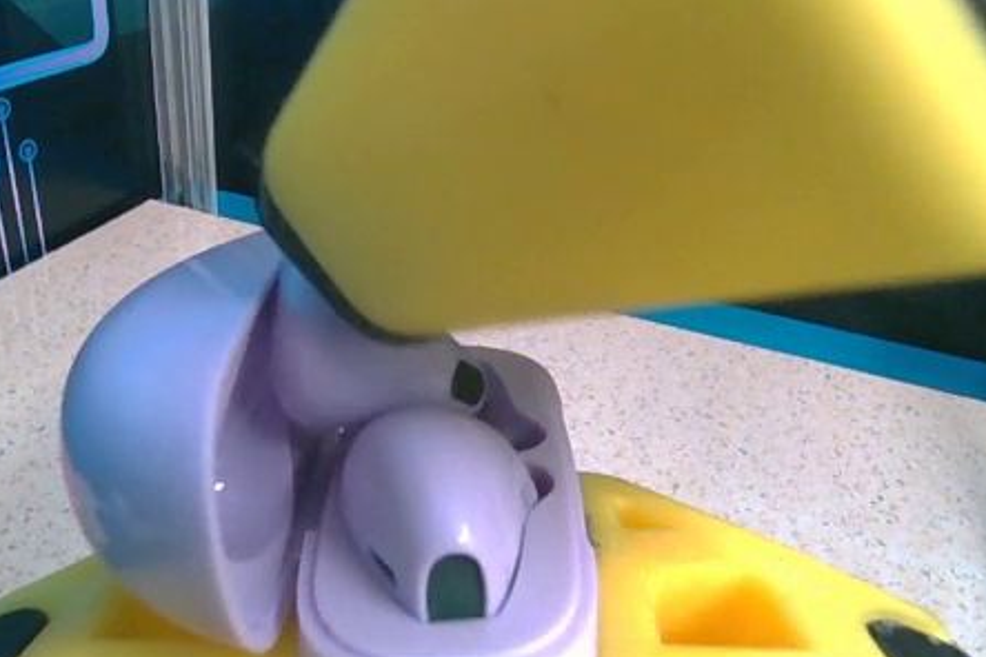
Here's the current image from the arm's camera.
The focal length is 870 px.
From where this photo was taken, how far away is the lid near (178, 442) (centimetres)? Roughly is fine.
5 centimetres

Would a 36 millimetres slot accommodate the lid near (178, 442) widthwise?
Yes

